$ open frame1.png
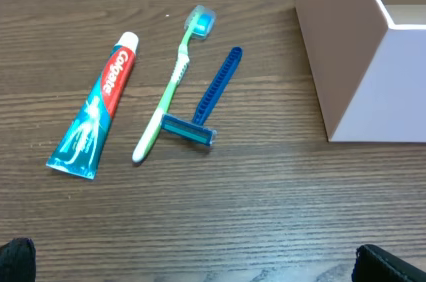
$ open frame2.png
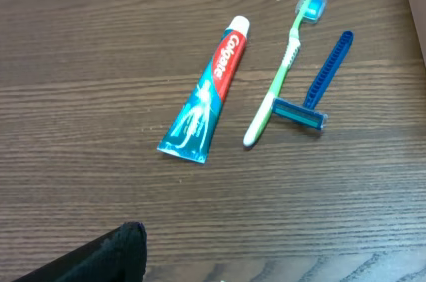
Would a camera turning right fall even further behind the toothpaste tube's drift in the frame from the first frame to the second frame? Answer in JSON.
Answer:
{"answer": "no"}
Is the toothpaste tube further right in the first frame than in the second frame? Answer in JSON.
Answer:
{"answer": "no"}
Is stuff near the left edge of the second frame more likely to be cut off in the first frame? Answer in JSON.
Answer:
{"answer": "yes"}
